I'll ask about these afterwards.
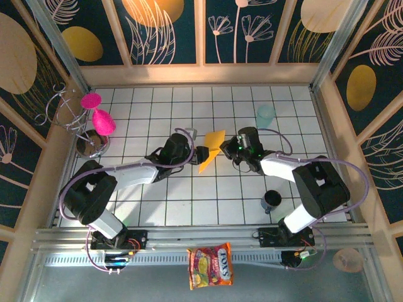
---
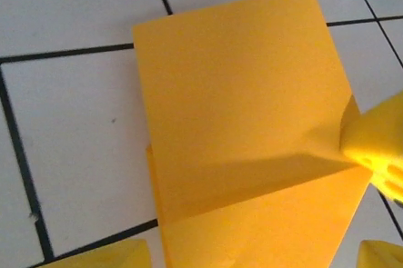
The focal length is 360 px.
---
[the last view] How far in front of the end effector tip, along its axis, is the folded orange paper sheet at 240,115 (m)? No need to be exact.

approx. 0.08 meters

